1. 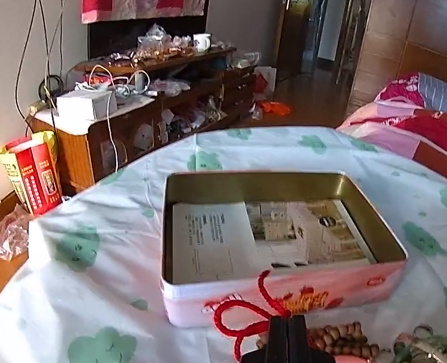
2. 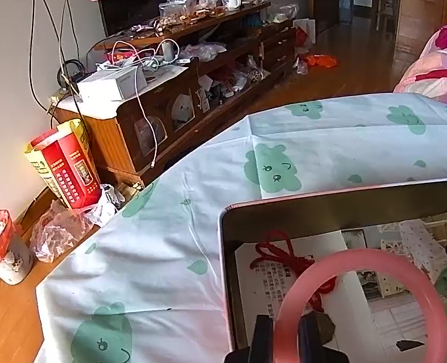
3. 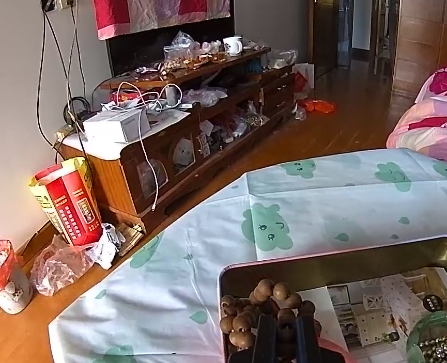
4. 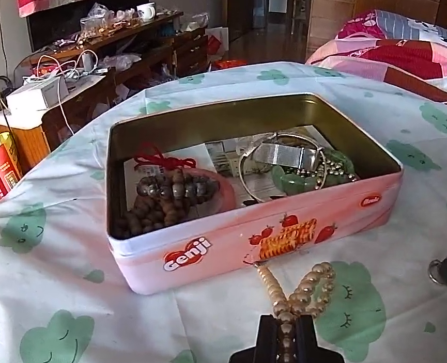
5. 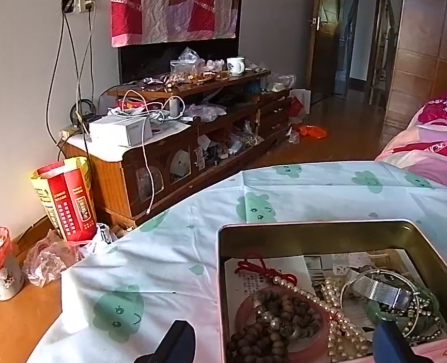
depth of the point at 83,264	12.1 inches
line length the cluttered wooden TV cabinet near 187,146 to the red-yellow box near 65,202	23.0 inches
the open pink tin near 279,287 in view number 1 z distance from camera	8.1 inches
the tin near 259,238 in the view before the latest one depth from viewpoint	7.2 inches
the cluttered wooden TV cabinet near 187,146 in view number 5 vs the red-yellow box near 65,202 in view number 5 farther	the cluttered wooden TV cabinet
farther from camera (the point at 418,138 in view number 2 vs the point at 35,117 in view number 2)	the point at 35,117 in view number 2
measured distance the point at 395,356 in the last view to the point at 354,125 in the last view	120.9 inches
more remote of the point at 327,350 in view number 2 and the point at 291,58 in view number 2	the point at 291,58 in view number 2
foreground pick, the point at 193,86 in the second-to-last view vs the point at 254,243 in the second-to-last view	the point at 254,243 in the second-to-last view
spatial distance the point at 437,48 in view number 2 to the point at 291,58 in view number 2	39.7 inches
